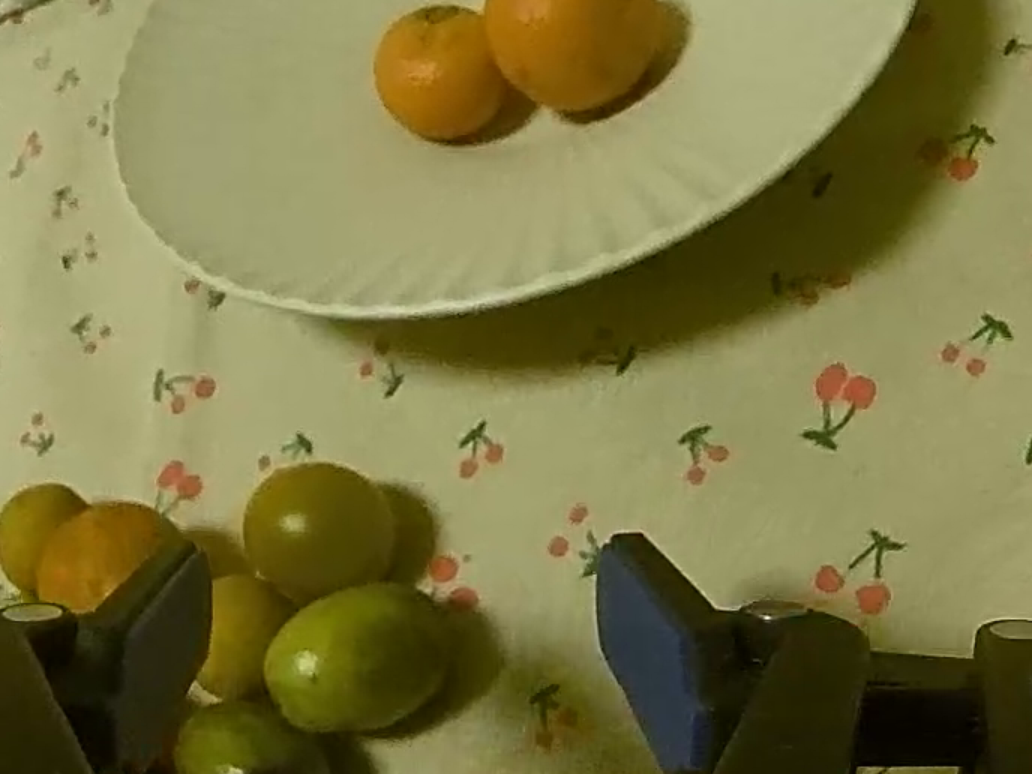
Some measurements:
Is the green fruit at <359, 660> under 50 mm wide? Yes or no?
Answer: Yes.
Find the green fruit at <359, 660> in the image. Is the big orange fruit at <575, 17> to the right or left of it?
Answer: Right.
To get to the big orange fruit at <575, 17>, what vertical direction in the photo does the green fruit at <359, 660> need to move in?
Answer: Up.
